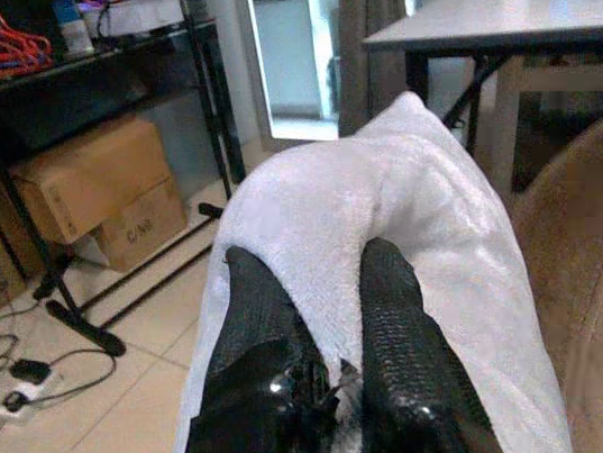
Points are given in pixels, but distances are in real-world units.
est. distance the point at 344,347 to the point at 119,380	112.2 cm
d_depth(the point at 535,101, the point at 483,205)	97.5 cm
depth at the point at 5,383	106.9 cm
